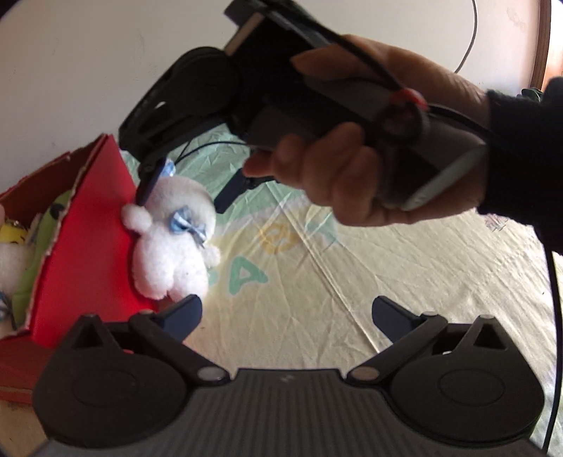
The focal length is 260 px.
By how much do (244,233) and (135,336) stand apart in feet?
0.624

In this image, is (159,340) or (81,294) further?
(81,294)

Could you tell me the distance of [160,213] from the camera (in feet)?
0.656

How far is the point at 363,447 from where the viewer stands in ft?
0.118

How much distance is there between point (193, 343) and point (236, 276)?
0.072 meters

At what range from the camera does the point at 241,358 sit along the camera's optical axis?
0.585ft

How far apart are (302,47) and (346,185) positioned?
0.263ft

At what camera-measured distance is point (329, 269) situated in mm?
228

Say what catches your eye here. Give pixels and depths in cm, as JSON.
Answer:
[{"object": "bunny", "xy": [172, 243], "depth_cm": 19.5}, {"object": "red box", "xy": [88, 229], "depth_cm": 12.5}]

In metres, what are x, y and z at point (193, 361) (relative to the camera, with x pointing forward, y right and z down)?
(0.065, -0.028, 0.036)

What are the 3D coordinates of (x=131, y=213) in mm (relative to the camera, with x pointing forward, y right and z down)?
(180, -126, -17)

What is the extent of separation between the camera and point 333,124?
10.1cm

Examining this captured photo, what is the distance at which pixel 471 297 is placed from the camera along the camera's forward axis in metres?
0.190

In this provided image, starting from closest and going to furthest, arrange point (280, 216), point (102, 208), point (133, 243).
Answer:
point (102, 208), point (133, 243), point (280, 216)

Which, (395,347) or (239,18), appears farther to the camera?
(239,18)

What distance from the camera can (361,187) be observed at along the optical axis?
97 mm

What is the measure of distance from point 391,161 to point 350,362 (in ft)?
0.475

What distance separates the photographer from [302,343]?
0.184 m
